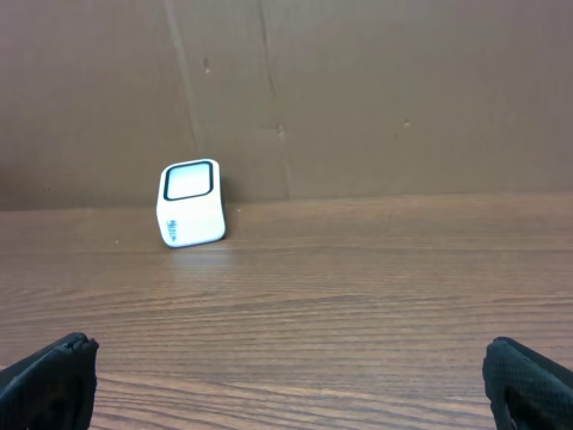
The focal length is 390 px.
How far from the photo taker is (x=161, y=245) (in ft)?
1.873

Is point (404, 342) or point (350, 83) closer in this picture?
point (404, 342)

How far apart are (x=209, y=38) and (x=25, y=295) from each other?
43.1 cm

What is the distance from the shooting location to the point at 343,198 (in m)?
0.633

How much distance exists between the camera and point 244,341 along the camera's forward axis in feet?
1.206

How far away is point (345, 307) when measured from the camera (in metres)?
0.390

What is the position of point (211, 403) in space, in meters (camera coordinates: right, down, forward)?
(-0.059, 0.150, 0.310)

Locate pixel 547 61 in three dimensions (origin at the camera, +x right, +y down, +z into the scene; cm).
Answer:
(33.9, -20.0, 48.6)

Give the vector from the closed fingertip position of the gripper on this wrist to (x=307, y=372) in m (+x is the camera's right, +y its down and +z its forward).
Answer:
(0.015, 0.097, 0.229)

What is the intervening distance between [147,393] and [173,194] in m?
0.299

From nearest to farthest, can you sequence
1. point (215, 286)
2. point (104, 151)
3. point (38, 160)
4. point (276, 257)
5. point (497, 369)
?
point (497, 369)
point (215, 286)
point (276, 257)
point (104, 151)
point (38, 160)

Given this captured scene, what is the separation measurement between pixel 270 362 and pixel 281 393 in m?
0.035

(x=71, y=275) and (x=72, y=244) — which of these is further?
(x=72, y=244)

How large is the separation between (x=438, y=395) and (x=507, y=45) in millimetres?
446

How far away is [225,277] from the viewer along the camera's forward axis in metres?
0.471

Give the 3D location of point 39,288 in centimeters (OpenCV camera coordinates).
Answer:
(-32.0, 9.5, 51.0)

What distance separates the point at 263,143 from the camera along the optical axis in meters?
0.631

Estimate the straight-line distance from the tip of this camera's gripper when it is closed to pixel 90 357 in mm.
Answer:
51

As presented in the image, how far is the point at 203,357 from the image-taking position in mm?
356

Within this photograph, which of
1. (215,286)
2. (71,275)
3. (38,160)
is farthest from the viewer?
(38,160)

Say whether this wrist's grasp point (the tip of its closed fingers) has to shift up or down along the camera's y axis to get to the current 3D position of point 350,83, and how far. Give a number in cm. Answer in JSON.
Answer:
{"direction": "up", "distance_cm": 22.6}

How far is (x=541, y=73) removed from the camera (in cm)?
49.3

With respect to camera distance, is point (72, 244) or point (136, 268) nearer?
point (136, 268)

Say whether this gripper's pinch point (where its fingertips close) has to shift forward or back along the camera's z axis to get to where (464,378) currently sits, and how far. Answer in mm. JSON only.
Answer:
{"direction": "forward", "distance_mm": 199}

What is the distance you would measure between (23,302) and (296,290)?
340 mm

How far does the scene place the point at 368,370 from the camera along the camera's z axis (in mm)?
316

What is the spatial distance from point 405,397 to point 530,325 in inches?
5.45
